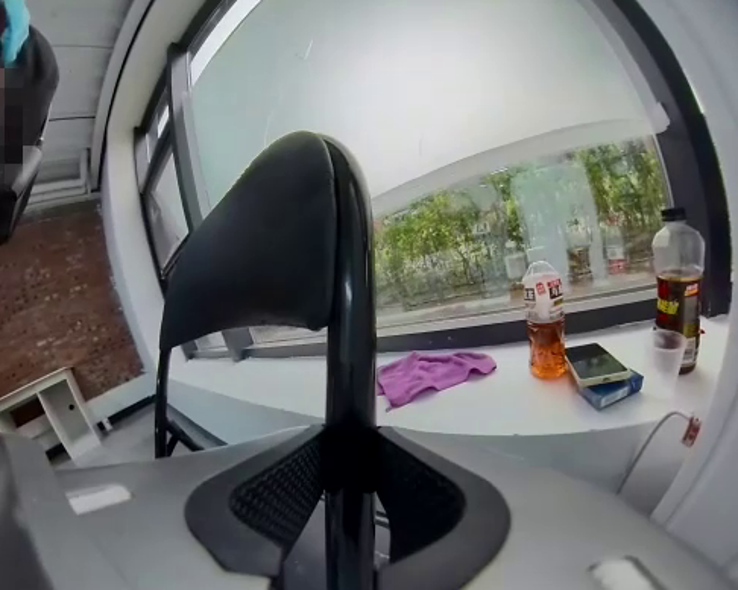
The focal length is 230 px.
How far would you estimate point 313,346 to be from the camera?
74.2 centimetres

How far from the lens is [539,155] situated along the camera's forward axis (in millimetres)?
398

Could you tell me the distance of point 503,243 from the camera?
515 millimetres

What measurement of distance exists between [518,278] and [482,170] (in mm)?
261

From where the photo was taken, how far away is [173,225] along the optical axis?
1307 millimetres

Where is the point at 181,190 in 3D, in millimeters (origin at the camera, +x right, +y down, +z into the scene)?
(-899, -540, 882)

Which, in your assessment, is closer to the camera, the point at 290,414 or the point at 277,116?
the point at 290,414

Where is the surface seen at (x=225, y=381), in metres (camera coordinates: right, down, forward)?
(-0.541, 0.320, 0.734)

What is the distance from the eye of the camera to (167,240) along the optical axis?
1383 millimetres

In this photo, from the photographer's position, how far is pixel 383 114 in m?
0.527

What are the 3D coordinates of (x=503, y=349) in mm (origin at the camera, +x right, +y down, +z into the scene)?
(281, 108, 437)

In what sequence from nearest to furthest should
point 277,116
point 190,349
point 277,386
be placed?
point 277,386
point 277,116
point 190,349

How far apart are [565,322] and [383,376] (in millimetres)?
342

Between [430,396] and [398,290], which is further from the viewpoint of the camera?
[398,290]

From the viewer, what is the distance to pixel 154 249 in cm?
132.3

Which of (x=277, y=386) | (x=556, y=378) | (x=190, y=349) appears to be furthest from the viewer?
(x=190, y=349)

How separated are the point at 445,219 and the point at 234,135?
0.916 m

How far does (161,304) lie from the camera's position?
134.4 cm

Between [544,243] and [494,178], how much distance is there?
0.188 meters

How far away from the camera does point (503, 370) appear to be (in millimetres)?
367

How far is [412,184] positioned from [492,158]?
193mm

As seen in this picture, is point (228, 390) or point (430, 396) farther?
point (228, 390)

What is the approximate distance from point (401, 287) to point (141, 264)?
1871 mm
